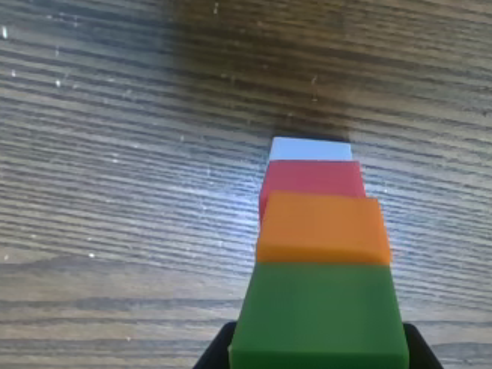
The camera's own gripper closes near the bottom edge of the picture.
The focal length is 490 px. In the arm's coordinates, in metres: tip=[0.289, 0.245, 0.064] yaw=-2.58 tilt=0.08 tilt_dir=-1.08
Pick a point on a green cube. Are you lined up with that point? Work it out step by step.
Green cube: pixel (318, 329)
Spot straight below the gripper: (316, 352)
Gap right in the picture ≈ 0.000 m
Gap up in the picture ≈ 0.014 m
Picture right, in the arm's axes = (cos(yaw), sin(yaw)) = (cos(-2.58), sin(-2.58)) = (-0.846, -0.533)
Picture up, in the arm's axes = (-sin(yaw), cos(yaw)) = (0.533, -0.846)
Move = gap right · picture right + gap up · picture up = 0.000 · (-0.846, -0.533) + 0.014 · (0.533, -0.846) = (0.007, -0.012) m
Target = tip + move = (0.289, 0.245) + (0.007, -0.012) = (0.296, 0.233) m
Length of the move = √(0.007² + (-0.012)²) = 0.014 m
Lined up (within 0.02 m)? 0.014 < 0.02, so yes
